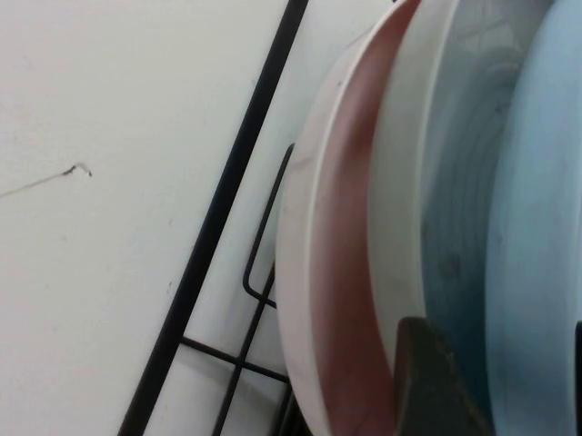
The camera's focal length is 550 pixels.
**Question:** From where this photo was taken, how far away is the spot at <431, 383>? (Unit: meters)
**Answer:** Roughly 0.088 meters.

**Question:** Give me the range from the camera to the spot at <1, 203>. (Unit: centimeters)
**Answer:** Roughly 18.5 centimeters.

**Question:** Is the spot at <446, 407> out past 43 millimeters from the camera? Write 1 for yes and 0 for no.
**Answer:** 1

